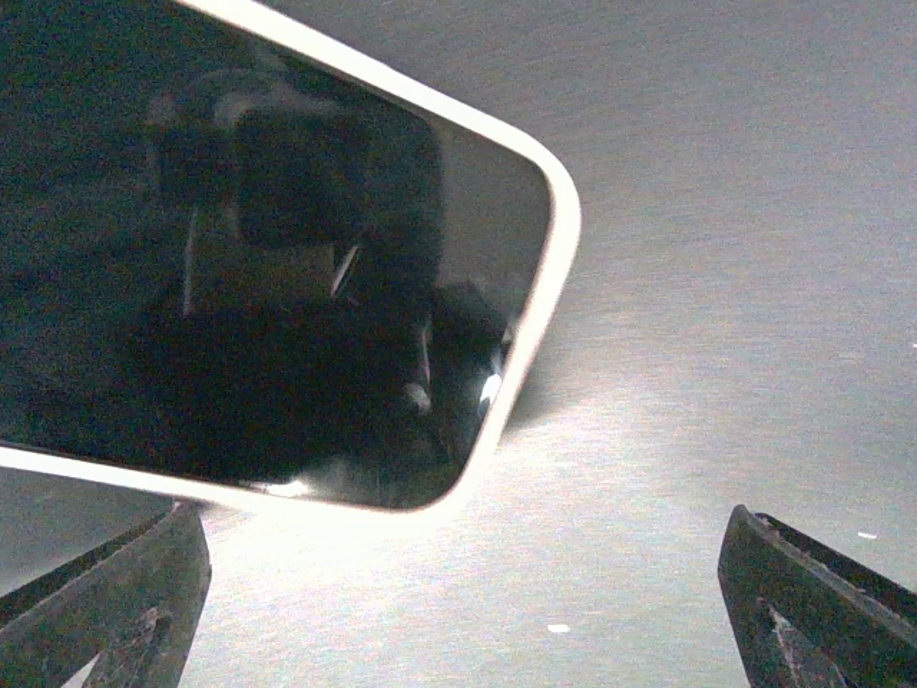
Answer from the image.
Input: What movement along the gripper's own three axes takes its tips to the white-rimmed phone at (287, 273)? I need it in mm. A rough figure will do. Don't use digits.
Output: left thirty-one millimetres, up forty-one millimetres, forward twenty-one millimetres
